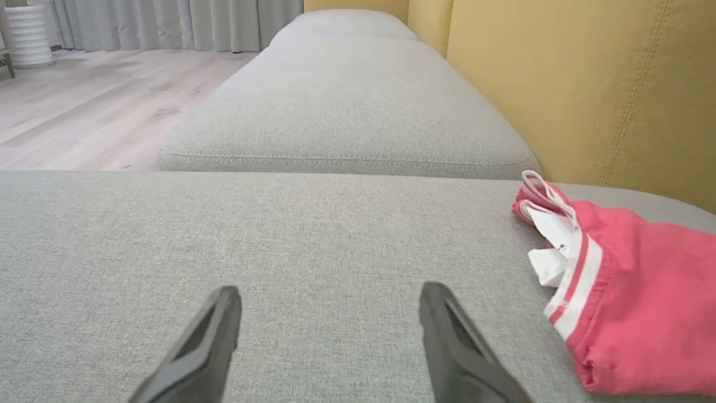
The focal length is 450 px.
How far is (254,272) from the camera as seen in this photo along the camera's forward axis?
10.50 inches

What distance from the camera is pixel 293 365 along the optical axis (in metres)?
0.20

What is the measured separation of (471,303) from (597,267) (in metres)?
0.07

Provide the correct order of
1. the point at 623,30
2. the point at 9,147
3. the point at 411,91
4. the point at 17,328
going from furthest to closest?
the point at 9,147, the point at 411,91, the point at 623,30, the point at 17,328

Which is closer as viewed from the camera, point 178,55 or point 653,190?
point 653,190

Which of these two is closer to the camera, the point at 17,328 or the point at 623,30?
the point at 17,328

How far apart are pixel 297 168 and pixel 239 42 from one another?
3.36 meters

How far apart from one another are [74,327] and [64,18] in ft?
13.82

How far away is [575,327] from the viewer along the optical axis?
218 millimetres

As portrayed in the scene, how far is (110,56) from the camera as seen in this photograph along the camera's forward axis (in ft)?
11.01

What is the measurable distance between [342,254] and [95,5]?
4.09m

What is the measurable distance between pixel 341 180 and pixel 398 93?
0.40 metres

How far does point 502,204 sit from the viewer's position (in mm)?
397

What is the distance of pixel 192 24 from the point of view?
3.58m

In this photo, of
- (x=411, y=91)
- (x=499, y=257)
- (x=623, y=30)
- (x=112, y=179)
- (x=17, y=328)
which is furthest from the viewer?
(x=411, y=91)

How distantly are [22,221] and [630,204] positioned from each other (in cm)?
52.3

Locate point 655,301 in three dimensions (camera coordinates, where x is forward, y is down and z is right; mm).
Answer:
(235, 52, 153)

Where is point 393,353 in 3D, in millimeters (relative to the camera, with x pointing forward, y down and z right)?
(216, 75, 18)

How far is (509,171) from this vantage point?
62.0 centimetres

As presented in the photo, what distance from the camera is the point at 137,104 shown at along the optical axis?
213.3 centimetres

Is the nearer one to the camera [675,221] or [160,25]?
[675,221]

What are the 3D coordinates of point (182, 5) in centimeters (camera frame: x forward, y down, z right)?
(352.5, -148.9, -134.1)

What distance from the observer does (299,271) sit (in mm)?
270
